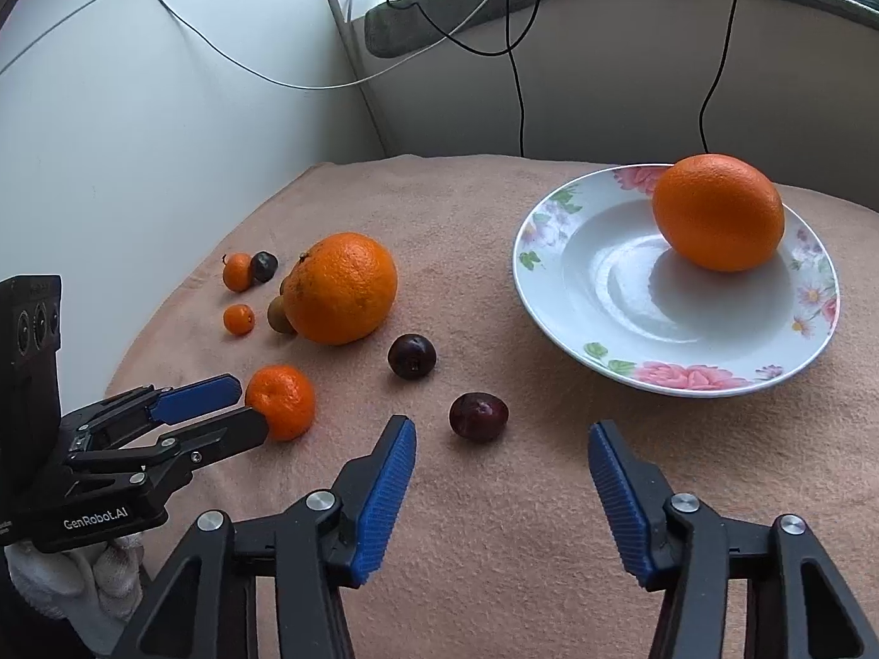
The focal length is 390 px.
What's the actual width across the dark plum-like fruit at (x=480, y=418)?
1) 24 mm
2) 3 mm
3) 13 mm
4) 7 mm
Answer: 1)
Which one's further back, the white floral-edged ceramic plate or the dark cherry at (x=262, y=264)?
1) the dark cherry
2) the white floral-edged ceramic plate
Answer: 1)
